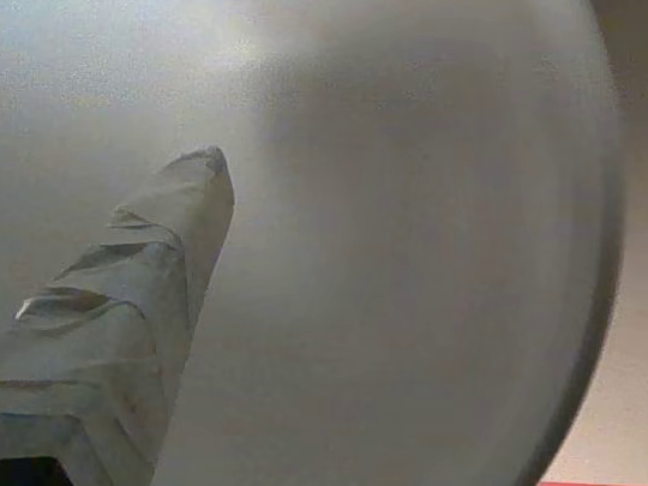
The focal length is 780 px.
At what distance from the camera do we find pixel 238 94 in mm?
157

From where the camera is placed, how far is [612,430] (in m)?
0.138

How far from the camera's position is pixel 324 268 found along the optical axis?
0.151 meters

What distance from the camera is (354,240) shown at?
0.489 ft

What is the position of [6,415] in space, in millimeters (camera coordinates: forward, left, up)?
(80, 30, -16)

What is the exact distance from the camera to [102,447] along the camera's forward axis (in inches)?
3.22

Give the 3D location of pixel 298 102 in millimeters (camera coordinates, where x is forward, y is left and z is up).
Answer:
(152, 4, 27)

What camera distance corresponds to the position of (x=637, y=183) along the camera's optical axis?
13.8cm

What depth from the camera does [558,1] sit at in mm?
96

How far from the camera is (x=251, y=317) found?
0.509 ft

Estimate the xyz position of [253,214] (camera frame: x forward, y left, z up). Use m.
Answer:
(0.156, 0.013, 0.006)

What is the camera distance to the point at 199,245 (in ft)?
0.365
